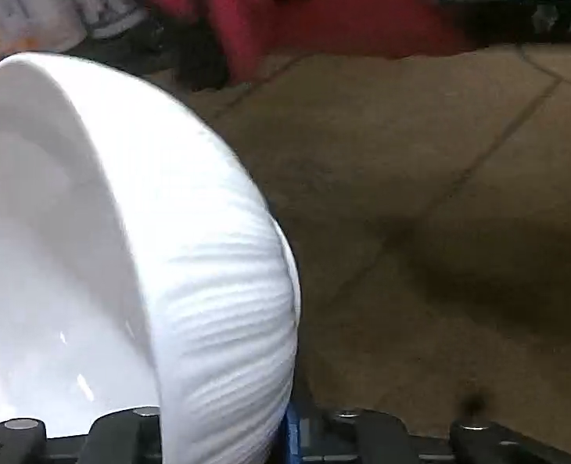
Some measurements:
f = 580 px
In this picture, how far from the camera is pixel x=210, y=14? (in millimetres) 154 mm
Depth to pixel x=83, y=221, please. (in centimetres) 16 cm
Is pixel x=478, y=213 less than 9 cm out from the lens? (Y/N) N
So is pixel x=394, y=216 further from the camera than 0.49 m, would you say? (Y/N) N
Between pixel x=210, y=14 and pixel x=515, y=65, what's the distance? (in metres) 0.18 m
